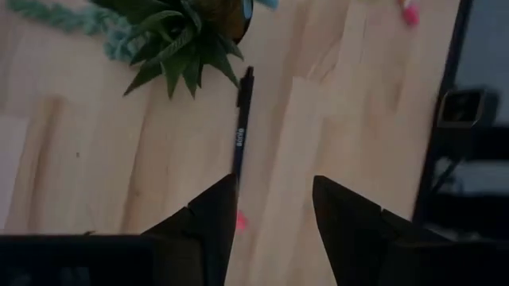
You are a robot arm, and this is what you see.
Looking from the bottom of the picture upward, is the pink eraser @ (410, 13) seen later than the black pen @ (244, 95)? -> yes
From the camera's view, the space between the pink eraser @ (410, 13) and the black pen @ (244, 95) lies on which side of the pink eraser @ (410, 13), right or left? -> left
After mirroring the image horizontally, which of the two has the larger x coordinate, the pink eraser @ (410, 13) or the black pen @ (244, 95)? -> the black pen
